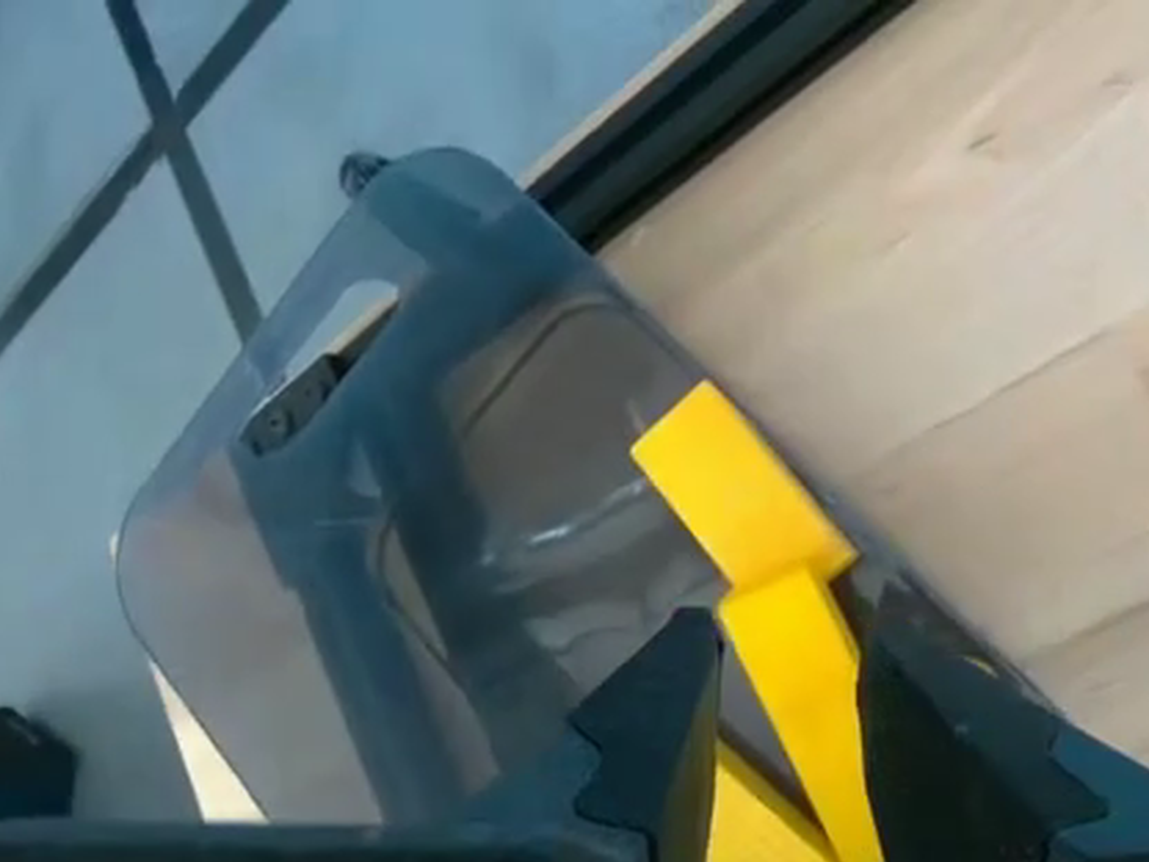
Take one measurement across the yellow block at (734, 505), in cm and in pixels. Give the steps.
Actual size ≈ 2.9 cm
Edges: (697, 536), (782, 466)
Size in pixels = √((782 - 697)² + (536 - 466)²) = 110 px
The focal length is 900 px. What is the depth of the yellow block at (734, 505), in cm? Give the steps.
Depth = focal length × actual size / size in pixels = 900 × 2.9 / 110 = 23.7 cm
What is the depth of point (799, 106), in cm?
24.7
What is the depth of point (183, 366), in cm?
147.3
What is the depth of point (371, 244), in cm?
27.0
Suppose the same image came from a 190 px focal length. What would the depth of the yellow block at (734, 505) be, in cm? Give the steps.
Depth = focal length × actual size / size in pixels = 190 × 2.9 / 110 = 5.0 cm
